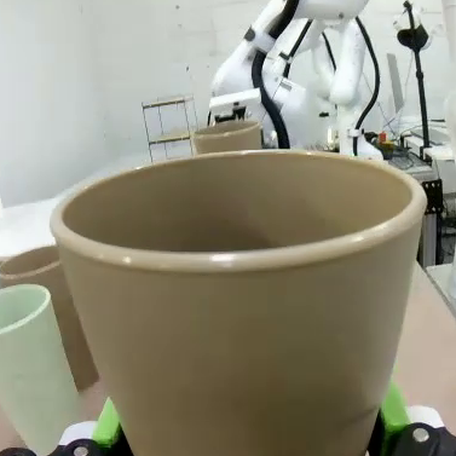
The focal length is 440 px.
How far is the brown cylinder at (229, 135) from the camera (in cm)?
51.8
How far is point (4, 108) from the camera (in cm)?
200.3
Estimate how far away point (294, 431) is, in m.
0.077
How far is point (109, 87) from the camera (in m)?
3.424
